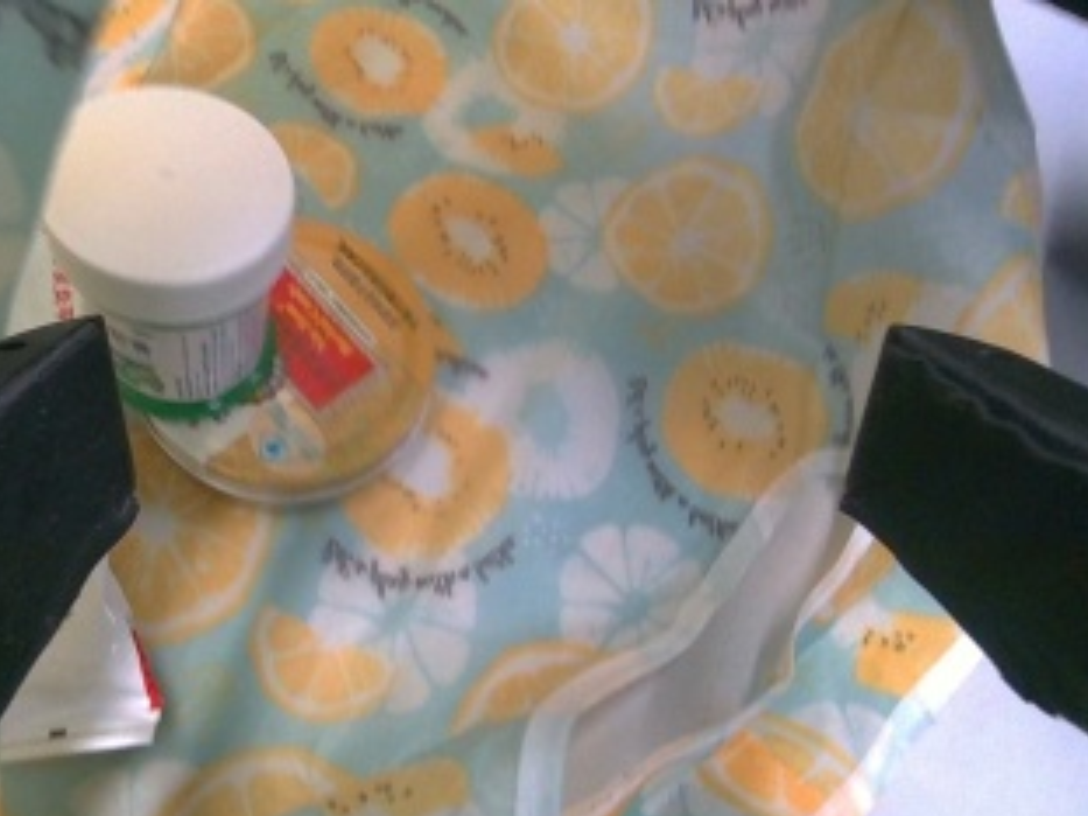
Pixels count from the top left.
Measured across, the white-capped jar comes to 3.7 cm.
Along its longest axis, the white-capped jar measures 6.4 cm.
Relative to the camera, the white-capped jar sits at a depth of 12.5 cm.
